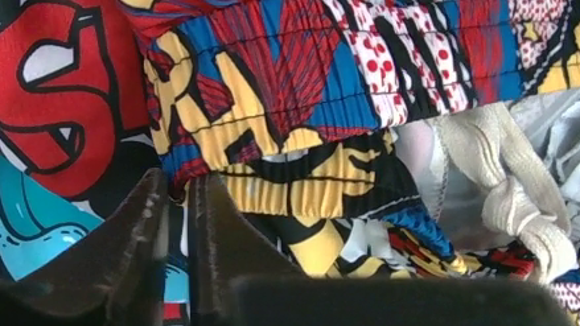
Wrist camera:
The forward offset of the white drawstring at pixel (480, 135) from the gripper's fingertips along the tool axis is 51 mm.
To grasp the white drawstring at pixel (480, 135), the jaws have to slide right.
